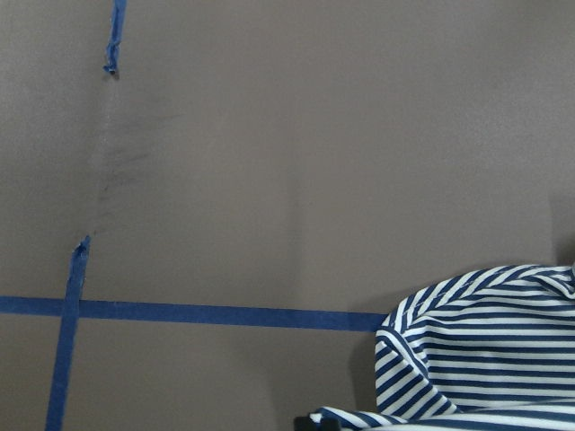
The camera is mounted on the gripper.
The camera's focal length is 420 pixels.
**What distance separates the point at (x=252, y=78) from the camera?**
267 millimetres

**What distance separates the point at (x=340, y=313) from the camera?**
231 millimetres

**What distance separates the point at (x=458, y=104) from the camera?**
253 millimetres

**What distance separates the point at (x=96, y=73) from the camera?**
276 millimetres

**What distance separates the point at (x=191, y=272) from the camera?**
242 millimetres

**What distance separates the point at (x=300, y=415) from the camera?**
220 millimetres

